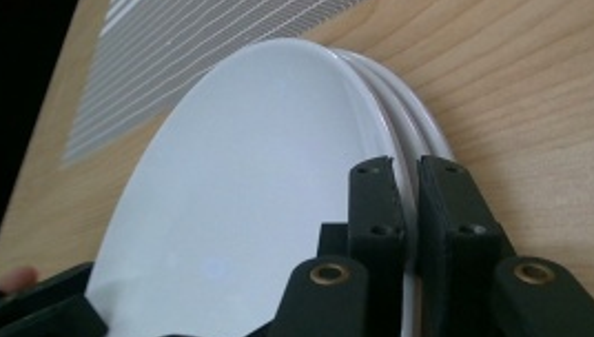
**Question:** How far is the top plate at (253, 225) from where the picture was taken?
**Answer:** Somewhere near 19.9 cm.

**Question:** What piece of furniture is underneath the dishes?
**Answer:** Table

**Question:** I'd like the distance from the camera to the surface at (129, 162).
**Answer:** It's about 35.8 cm away.

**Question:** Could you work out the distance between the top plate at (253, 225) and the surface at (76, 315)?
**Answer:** Straight line: 9.4 cm.

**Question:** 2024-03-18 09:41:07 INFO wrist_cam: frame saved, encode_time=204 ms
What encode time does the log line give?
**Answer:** 204 ms

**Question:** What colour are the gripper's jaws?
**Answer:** Black

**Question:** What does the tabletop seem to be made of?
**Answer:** It seems to be made of light-coloured wood.

